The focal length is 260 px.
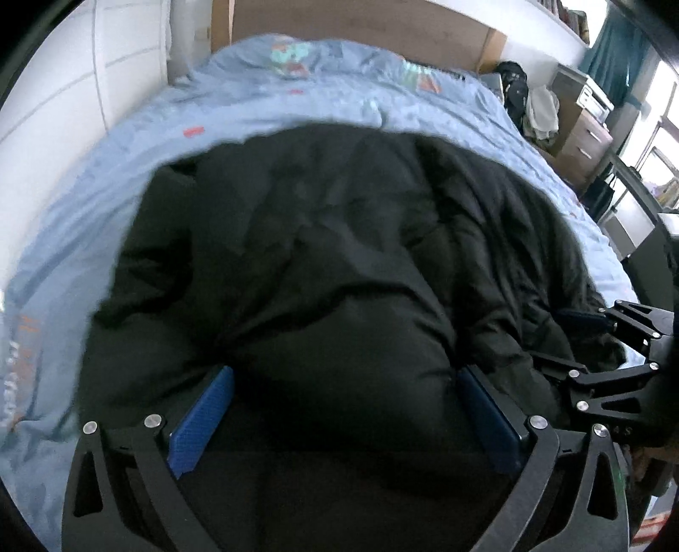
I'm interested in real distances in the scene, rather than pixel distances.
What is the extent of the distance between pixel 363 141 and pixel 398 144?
24 mm

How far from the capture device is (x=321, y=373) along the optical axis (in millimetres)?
90

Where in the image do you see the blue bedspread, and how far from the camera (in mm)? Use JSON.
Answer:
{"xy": [296, 98], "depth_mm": 475}

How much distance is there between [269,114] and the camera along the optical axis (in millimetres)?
403

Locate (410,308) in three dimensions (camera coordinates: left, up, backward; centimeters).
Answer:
(-2.7, -0.8, -10.2)

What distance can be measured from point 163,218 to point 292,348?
5.98 inches

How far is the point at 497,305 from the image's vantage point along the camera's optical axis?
4.67 inches

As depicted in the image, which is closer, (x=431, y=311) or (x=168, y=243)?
(x=431, y=311)

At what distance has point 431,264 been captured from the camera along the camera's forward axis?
12.7 cm

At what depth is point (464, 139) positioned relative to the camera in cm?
48.9

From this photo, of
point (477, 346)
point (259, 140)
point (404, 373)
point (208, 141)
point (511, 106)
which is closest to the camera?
point (404, 373)

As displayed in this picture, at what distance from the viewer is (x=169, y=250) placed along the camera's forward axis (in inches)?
5.94

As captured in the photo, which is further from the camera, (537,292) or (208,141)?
(208,141)

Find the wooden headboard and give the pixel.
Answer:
[361, 25]

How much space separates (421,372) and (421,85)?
3.472 ft

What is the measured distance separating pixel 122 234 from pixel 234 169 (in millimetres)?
213

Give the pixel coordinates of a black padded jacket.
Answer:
[339,263]

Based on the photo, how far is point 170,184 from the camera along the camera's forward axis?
0.551 feet

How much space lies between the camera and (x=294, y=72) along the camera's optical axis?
63.0 centimetres

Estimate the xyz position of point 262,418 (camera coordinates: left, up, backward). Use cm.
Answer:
(3.6, -5.8, -10.2)
